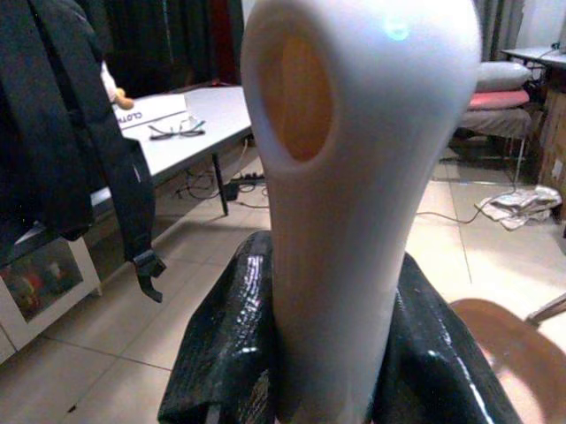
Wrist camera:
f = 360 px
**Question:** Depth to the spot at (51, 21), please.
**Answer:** 32.5 cm

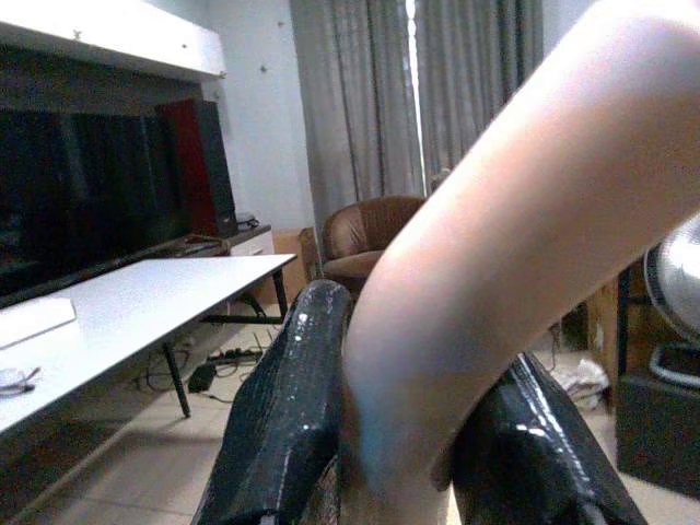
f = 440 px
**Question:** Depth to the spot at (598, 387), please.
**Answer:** 118.2 cm

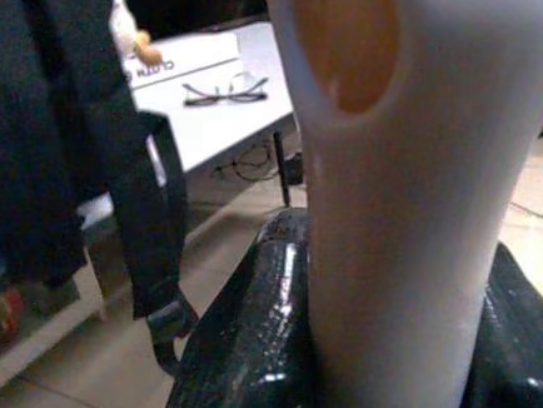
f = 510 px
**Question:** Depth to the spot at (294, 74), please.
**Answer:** 5.9 cm

